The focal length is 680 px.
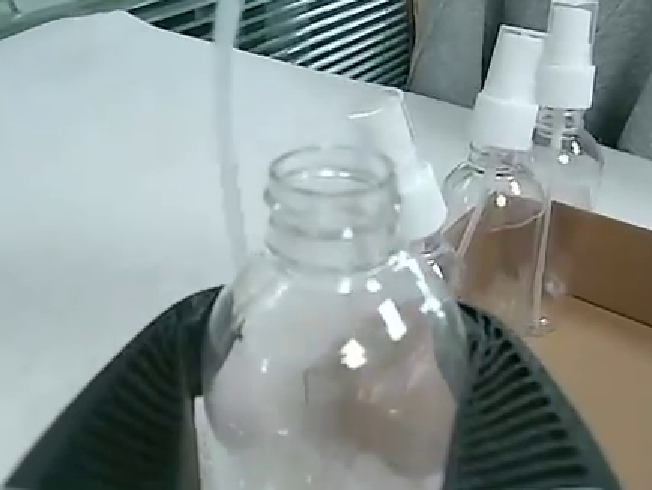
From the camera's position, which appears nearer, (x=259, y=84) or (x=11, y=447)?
(x=11, y=447)

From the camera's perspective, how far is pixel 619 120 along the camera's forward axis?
460mm

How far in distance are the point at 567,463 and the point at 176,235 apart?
0.349 meters

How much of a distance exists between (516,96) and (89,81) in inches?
19.30

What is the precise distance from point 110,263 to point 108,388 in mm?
304

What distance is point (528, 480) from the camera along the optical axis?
84 mm

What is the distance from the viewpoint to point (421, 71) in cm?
54.9

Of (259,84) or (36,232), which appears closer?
(36,232)

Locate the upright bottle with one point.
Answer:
(332, 229)

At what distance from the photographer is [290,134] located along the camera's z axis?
51.5cm

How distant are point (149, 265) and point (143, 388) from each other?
29.6 centimetres

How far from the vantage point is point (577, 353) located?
0.305m

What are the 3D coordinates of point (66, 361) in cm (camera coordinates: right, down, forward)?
(-12.2, 5.5, 32.8)

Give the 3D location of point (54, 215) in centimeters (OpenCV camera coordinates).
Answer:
(-17.1, -1.9, 43.4)

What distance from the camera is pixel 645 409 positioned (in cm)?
27.9

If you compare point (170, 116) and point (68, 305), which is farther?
point (170, 116)

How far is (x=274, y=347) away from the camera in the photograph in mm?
110

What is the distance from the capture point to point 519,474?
8.5 cm
